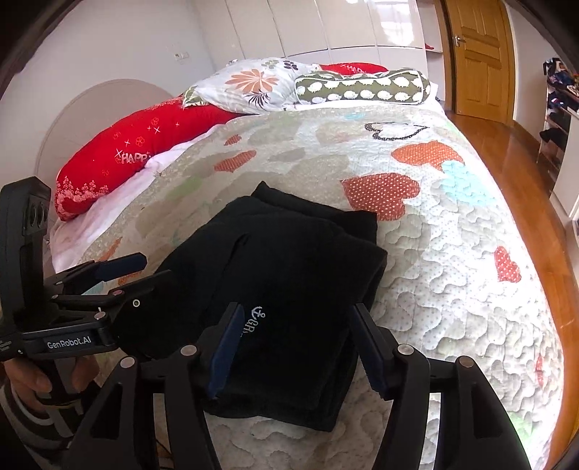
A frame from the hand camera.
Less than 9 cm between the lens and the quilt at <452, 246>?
No.
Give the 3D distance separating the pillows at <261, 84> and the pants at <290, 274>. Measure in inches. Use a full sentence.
The distance separating the pillows at <261, 84> and the pants at <290, 274> is roughly 30.5 in.
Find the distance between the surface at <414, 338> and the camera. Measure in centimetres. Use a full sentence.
Looking through the camera, the surface at <414, 338> is about 13.5 cm away.
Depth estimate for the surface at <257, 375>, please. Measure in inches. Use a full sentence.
The estimated depth of the surface at <257, 375> from the camera is 4.6 in.
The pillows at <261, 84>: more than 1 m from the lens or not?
No.
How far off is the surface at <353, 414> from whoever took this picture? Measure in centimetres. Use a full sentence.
Along the camera's viewing axis, the surface at <353, 414> is 11.4 cm out.
